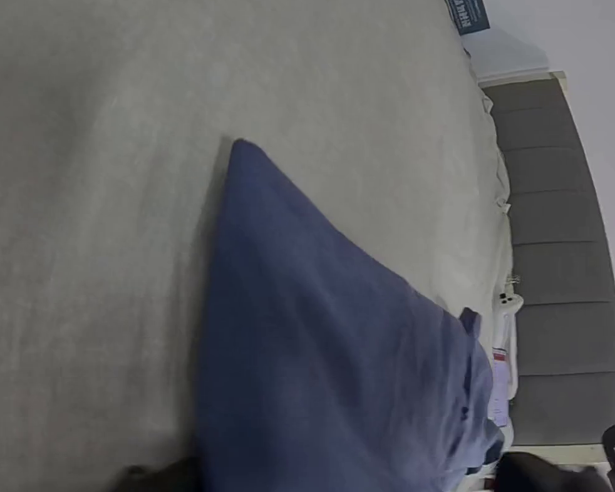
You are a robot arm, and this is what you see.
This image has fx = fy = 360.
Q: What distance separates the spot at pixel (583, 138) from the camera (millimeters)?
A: That's 1216 mm.
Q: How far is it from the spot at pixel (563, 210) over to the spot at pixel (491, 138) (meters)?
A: About 0.261 m, straight-line.
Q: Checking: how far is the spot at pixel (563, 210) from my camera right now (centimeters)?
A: Estimated at 73.5 cm.
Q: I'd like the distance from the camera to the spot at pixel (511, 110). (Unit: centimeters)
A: Maybe 94.2 cm.
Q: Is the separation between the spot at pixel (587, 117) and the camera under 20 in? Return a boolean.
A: False
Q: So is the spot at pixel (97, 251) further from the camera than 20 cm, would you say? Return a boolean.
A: False
